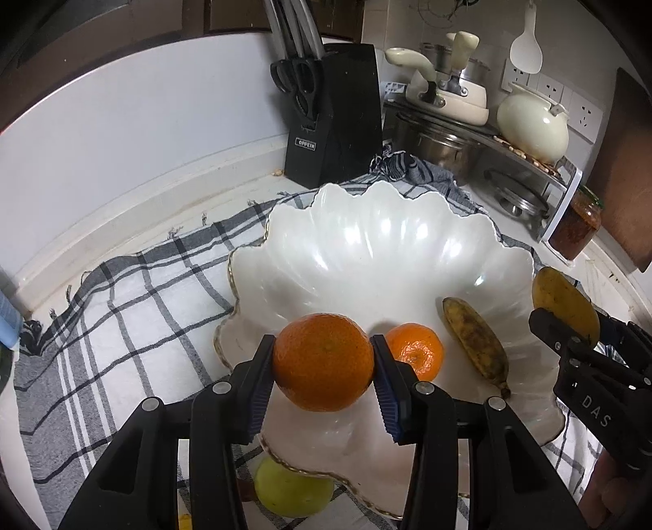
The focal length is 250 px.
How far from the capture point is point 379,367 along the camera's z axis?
0.304ft

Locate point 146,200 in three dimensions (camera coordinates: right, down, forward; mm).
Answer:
(-241, -105, 270)

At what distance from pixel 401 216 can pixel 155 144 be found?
1.071ft

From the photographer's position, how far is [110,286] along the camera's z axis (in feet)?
0.71

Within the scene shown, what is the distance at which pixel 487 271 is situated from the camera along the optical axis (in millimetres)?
230

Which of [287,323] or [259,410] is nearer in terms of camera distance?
[259,410]

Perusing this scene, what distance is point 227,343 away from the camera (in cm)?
12.5

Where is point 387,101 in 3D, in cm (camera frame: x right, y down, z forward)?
(12.6, -34.2, 38.9)

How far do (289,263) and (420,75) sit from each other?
43.3cm

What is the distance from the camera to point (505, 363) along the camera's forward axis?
0.15 meters

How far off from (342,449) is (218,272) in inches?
7.89

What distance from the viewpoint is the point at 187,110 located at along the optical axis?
244 mm

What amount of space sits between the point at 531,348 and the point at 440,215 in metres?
0.17

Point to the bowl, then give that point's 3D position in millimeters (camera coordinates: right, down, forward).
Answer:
(285, 228), at (-32, -41, 208)

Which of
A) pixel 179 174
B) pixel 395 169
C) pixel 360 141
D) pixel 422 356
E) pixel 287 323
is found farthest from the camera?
pixel 395 169

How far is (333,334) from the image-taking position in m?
0.10

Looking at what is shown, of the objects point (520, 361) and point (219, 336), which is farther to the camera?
point (520, 361)

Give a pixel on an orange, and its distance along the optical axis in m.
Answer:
(324, 360), 0.092 m

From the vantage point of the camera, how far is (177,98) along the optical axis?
22.1 cm
